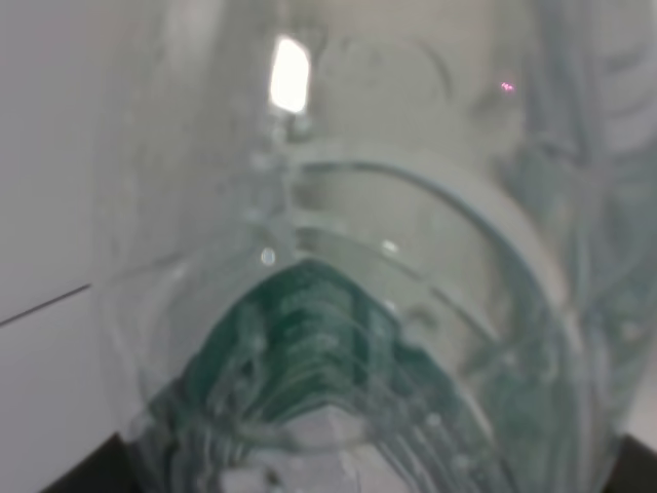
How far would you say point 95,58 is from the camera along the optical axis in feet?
1.11

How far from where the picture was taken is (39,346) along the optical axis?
1.197 ft

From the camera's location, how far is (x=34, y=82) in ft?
1.09

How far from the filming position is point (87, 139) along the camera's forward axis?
1.150ft

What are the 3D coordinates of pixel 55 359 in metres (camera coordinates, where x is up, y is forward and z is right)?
(-0.068, 0.368, -0.159)

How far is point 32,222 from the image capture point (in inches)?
14.13

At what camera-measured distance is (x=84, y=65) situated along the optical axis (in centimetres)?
34.0

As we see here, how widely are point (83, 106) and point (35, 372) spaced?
0.510ft

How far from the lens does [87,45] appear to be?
13.25 inches

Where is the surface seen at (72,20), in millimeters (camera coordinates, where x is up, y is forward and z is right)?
(116, 328, -133)

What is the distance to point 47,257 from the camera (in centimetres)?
36.9

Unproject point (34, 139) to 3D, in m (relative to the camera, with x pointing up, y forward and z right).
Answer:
(0.056, 0.343, -0.160)

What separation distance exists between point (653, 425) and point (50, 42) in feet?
1.18

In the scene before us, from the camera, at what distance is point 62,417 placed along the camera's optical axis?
14.77 inches
